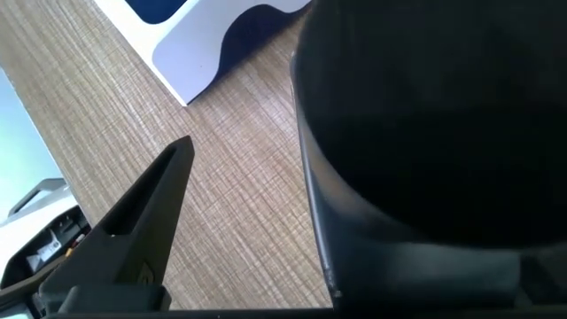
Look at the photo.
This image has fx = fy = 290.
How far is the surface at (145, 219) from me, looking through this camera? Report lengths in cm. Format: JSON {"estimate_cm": 8.1}
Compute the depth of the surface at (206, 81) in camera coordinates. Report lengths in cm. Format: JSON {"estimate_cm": 16.8}
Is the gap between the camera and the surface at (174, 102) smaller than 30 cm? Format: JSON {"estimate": true}
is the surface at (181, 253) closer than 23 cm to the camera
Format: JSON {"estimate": true}
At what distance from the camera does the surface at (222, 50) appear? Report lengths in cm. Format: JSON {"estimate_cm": 16.0}
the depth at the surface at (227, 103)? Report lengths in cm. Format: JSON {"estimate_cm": 17.7}
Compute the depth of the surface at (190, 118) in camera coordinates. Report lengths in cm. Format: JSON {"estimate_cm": 17.9}
